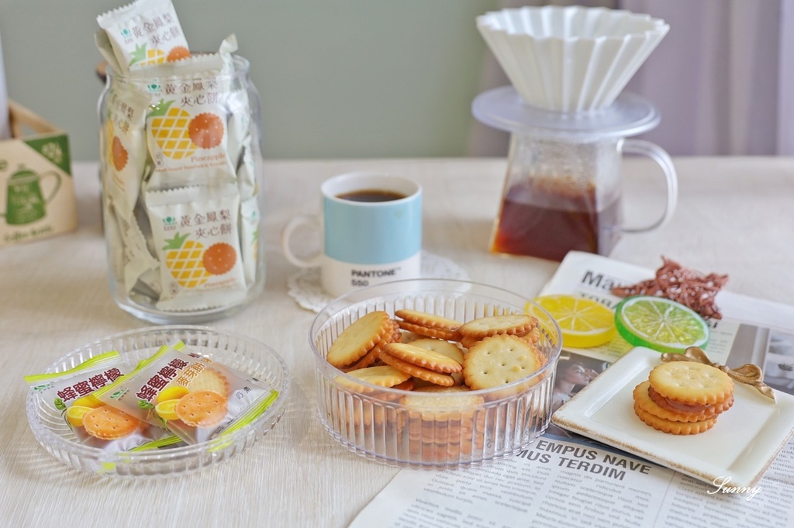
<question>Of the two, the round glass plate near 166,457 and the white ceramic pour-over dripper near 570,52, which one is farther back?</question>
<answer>The white ceramic pour-over dripper.</answer>
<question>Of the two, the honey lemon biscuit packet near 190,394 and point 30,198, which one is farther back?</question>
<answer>Point 30,198.</answer>
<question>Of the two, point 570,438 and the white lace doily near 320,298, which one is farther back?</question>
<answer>The white lace doily near 320,298.</answer>
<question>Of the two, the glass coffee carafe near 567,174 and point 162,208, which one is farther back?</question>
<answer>The glass coffee carafe near 567,174.</answer>
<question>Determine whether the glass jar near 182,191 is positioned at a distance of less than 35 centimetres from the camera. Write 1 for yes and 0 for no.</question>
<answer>0</answer>
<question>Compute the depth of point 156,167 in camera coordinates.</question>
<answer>~854 millimetres.</answer>
